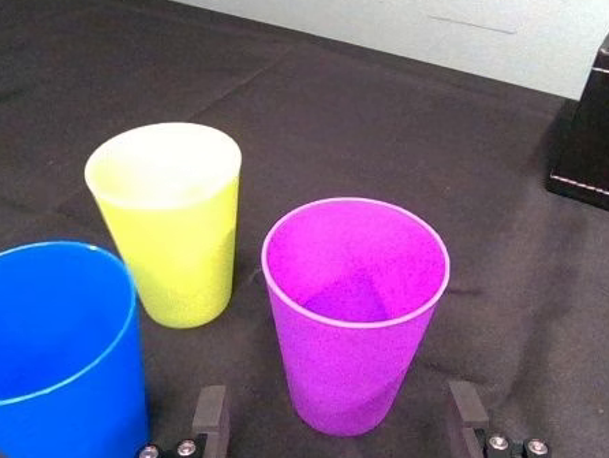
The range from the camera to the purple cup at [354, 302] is 24 cm.
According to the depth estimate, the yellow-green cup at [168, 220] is 21 cm from the camera.
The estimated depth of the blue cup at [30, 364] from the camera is 21 cm.
